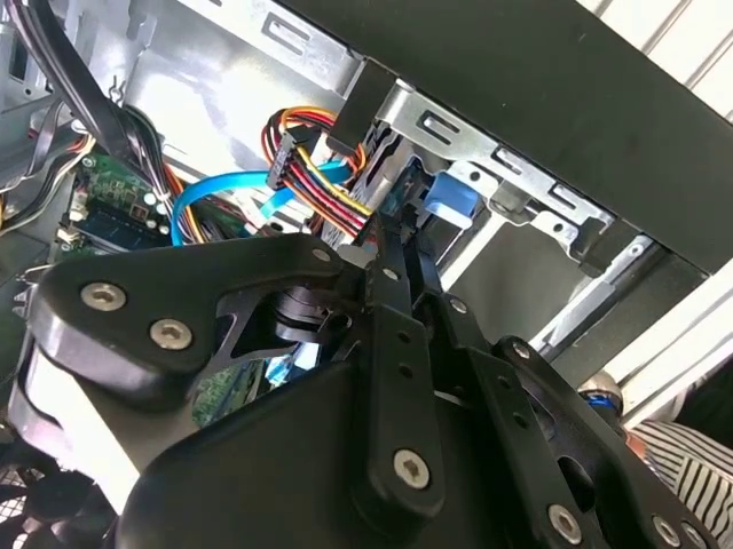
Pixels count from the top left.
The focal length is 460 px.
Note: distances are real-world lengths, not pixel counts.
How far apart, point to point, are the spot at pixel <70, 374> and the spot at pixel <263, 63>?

They're about 25.2 cm apart.

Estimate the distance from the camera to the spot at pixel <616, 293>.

It's about 15.4 cm away.

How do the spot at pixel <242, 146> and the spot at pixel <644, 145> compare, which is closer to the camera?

That's the spot at pixel <644, 145>.

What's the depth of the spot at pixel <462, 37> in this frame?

11.0 cm from the camera.

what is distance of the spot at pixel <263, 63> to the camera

27.3 cm.

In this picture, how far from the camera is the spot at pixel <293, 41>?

It's roughly 11.5 cm from the lens.

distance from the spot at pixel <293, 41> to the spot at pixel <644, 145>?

Straight line: 9.8 cm.

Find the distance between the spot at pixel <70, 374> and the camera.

6.5 cm or so.

